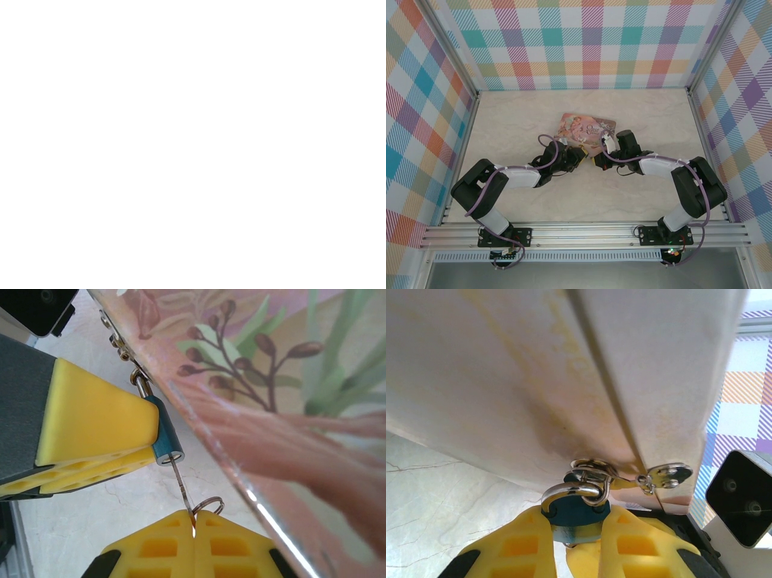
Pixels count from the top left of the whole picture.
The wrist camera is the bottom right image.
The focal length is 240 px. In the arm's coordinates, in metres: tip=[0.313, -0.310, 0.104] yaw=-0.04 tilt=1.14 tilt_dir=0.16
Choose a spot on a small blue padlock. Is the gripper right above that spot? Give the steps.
Small blue padlock: at (578, 511)
Going straight down, the gripper lands at: (438, 482)
Gap right in the picture: about -0.005 m, after correcting for the viewing angle (in raw pixels, the point is right of the landing spot)
Gap up in the picture: about 0.010 m, after correcting for the viewing angle (in raw pixels, the point is below the landing spot)
Picture right, in the arm's axes = (cos(yaw), sin(yaw)) = (cos(-0.04), sin(-0.04)) = (0.999, -0.040)
Picture up, in the arm's axes = (-sin(yaw), cos(yaw)) = (0.040, 0.999)
Move = gap right * picture right + gap up * picture up = -0.005 * (0.999, -0.040) + 0.010 * (0.040, 0.999) = (-0.005, 0.010) m
New position = tip + move = (0.313, -0.310) + (-0.005, 0.010) = (0.308, -0.300) m
Length of the move = sqrt((-0.005)^2 + 0.010^2) = 0.011 m
Lined up (within 0.02 m)? 0.011 < 0.02, so yes
